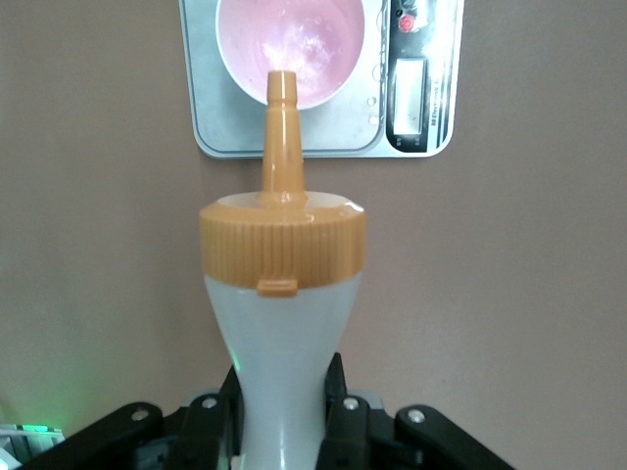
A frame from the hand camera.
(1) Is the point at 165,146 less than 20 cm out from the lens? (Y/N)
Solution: N.
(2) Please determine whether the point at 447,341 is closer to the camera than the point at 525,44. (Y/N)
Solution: N.
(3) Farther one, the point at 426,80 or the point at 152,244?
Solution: point at 152,244
